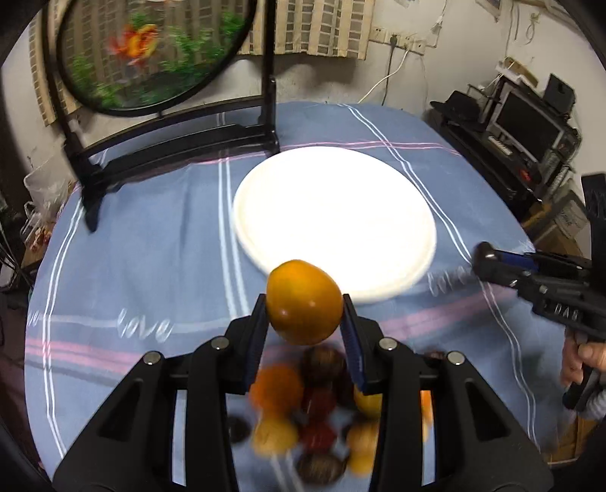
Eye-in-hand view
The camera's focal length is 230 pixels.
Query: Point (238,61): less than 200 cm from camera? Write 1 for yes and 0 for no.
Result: 1
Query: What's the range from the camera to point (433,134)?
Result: 47.9 cm
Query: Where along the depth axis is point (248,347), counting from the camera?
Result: 7.6 cm
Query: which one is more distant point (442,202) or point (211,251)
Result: point (442,202)
